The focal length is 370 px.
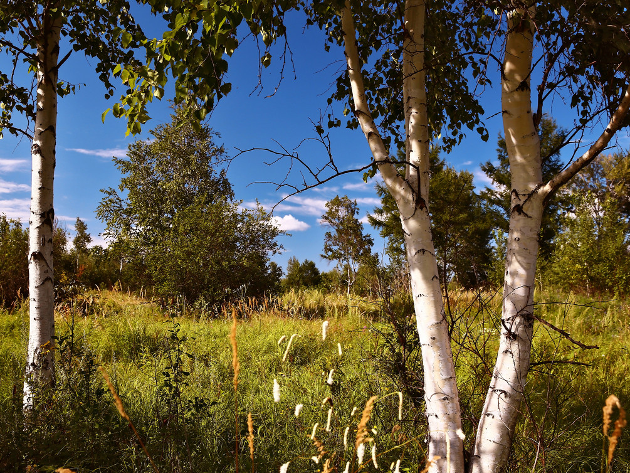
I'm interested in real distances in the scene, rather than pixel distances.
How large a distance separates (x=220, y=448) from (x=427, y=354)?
1.77 meters

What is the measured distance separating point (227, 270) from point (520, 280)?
9832 mm

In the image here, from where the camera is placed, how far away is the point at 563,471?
2.70 metres

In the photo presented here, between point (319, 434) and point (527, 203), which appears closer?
point (527, 203)

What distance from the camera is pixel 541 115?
250cm

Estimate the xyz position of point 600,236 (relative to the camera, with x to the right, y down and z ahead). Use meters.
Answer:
(9.32, 0.00, 12.64)

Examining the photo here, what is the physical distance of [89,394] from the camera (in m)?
2.76

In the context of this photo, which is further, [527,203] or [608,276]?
[608,276]

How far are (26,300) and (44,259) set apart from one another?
568 cm

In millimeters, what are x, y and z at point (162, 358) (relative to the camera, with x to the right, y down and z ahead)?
(-1997, 1594, 4727)

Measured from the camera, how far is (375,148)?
2.49 m

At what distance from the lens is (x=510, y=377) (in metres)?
2.17

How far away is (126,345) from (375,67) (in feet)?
17.5

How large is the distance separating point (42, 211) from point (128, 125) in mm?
1401

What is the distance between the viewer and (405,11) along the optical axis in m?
2.60

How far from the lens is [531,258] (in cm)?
224

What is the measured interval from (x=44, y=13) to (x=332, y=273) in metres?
18.9

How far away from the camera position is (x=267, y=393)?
3.69 meters

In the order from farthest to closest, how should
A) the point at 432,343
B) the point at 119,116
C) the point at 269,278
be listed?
the point at 269,278, the point at 119,116, the point at 432,343

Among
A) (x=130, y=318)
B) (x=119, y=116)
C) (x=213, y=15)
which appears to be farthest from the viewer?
(x=130, y=318)

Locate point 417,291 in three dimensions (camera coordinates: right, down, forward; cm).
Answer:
(62, 34, 231)

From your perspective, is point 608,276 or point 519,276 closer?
point 519,276

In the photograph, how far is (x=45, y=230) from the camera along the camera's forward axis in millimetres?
3218
